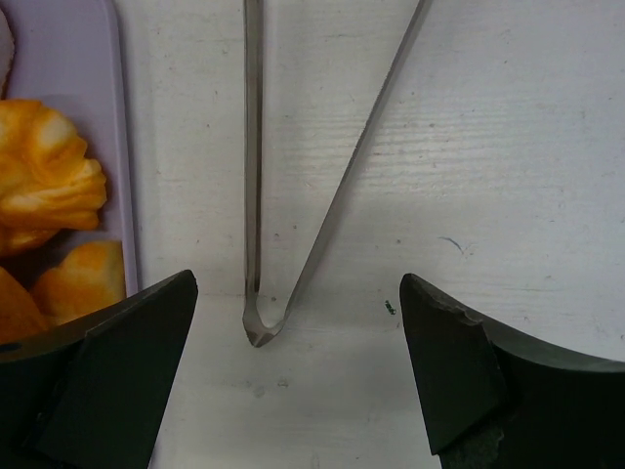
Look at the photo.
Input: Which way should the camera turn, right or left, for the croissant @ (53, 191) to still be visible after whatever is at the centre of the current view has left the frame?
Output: Left
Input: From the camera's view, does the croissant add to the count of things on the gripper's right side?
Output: No
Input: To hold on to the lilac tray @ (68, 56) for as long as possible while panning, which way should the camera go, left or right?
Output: Left
